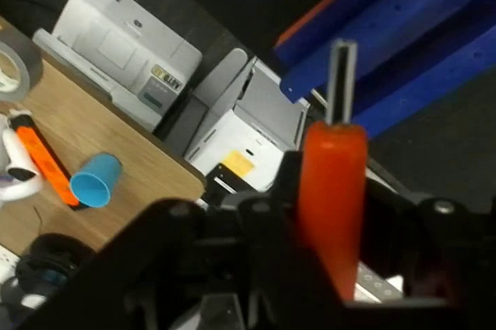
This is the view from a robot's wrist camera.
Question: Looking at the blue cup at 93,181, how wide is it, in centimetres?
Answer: In reality, the blue cup at 93,181 is 7.4 cm wide.

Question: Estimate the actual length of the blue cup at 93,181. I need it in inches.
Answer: The object referred to as the blue cup at 93,181 is roughly 4.3 in long.

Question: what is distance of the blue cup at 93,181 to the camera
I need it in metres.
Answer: From the lens, the blue cup at 93,181 is about 0.992 m away.

